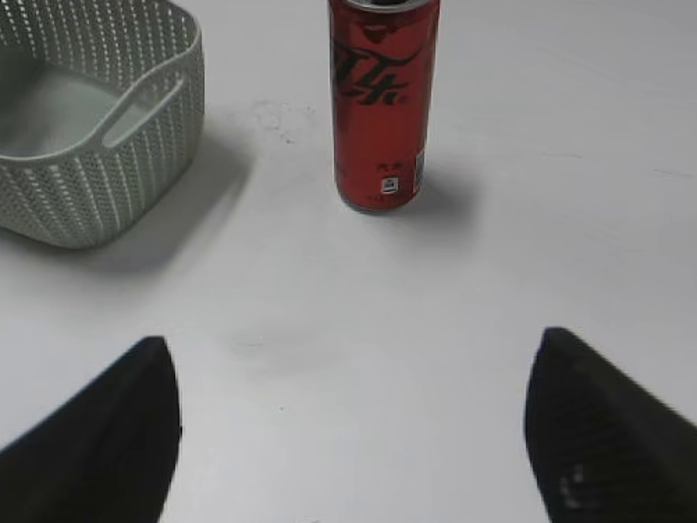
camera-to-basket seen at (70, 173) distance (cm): 34.9
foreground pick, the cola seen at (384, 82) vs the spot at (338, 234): cola seen at (384, 82)
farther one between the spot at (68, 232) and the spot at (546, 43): spot at (546, 43)
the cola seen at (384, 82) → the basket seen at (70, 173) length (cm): 16.5
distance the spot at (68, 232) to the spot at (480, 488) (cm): 25.4
